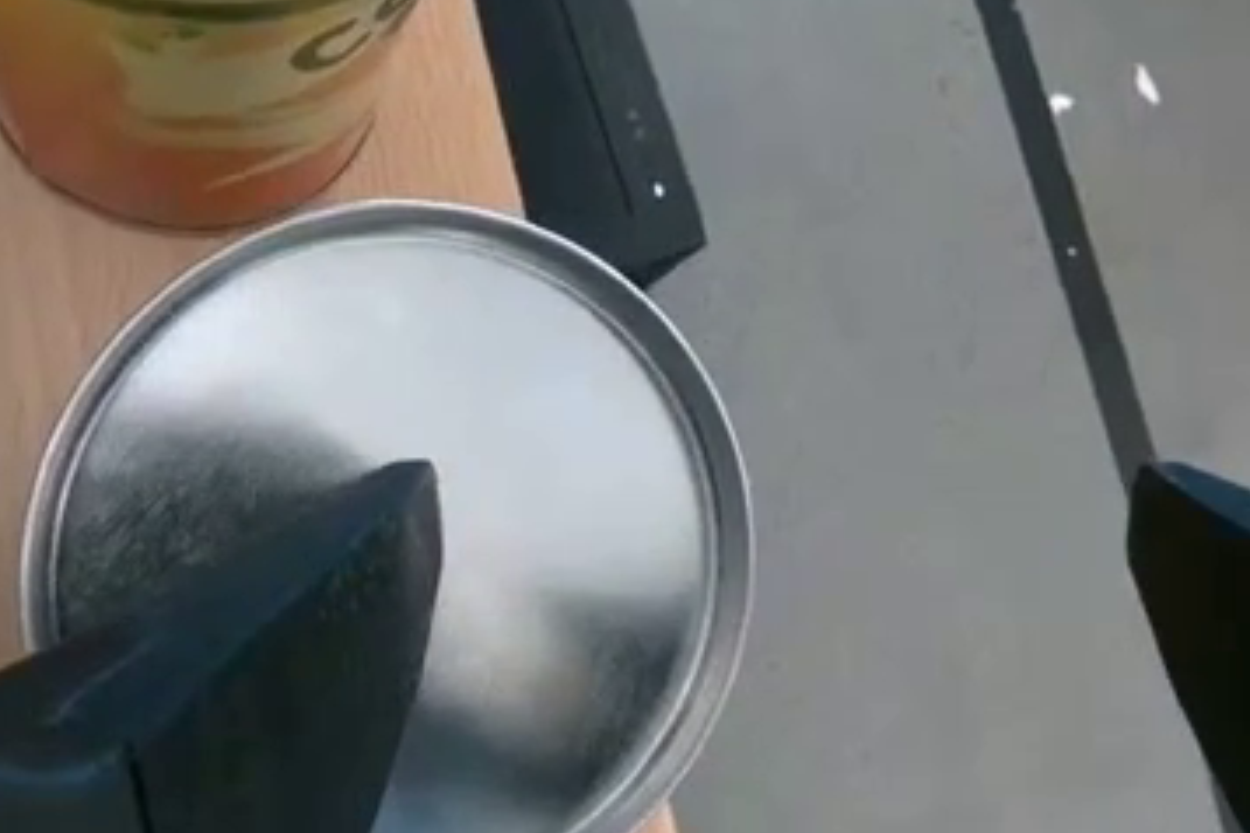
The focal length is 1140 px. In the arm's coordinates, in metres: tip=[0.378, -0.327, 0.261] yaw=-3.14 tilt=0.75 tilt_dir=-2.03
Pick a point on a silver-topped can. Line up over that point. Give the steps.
Silver-topped can: pixel (544, 512)
Going straight down, the gripper lands at: (713, 527)
Gap right in the picture ≈ -0.019 m
Gap up in the picture ≈ 0.001 m
Picture right, in the arm's axes = (cos(yaw), sin(yaw)) = (cos(-3.14), sin(-3.14)) = (-1.000, -0.002)
Picture up, in the arm's axes = (-sin(yaw), cos(yaw)) = (0.002, -1.000)
Move = gap right × picture right + gap up × picture up = -0.019 × (-1.000, -0.002) + 0.001 × (0.002, -1.000) = (0.019, -0.001) m
New position = tip + move = (0.378, -0.327) + (0.019, -0.001) = (0.397, -0.328) m
Distance to move = √(0.019² + (-0.001)²) = 0.019 m
Lined up already (within 0.02 m)? 0.019 < 0.02, so yes
